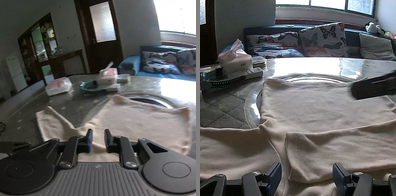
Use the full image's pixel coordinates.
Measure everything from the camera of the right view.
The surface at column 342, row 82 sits 17.7 in from the camera.
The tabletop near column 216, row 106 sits 12.6 in from the camera.
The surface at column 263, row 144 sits 8.7 in from the camera.
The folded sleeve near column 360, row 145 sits 8.5 in from the camera.
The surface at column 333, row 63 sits 24.0 in from the camera.
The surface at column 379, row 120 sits 11.3 in from the camera.
